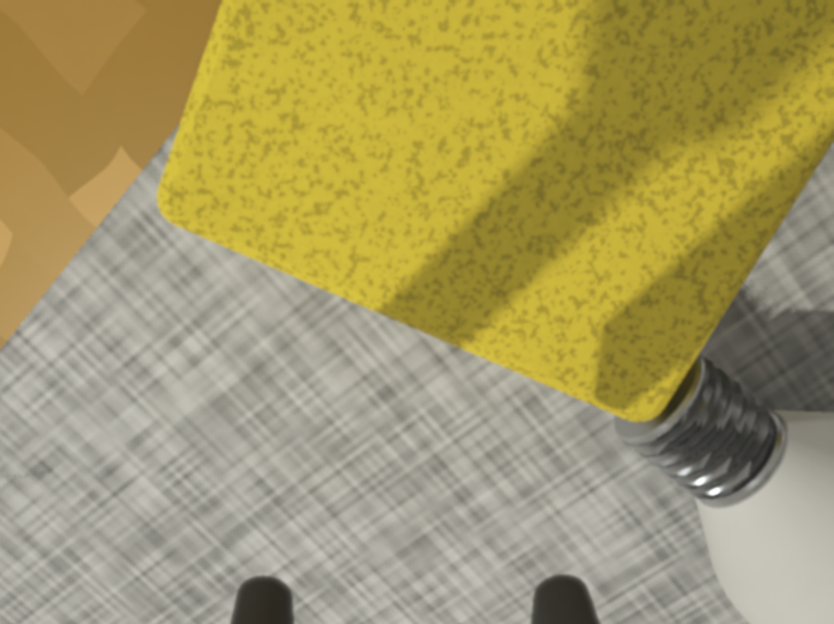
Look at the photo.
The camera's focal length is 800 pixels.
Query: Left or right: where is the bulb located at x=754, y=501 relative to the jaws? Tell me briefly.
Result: Should be right.
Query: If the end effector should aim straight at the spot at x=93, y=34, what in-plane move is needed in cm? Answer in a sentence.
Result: You'd go 4 cm to the left and 5 cm up.
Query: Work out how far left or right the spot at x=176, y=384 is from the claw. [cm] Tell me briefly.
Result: Estimate: 4 cm to the left.
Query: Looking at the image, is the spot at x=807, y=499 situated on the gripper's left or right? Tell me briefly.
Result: Right, as far as I can tell.
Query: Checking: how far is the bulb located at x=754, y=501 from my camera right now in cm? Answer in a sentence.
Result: It's about 11 cm away.
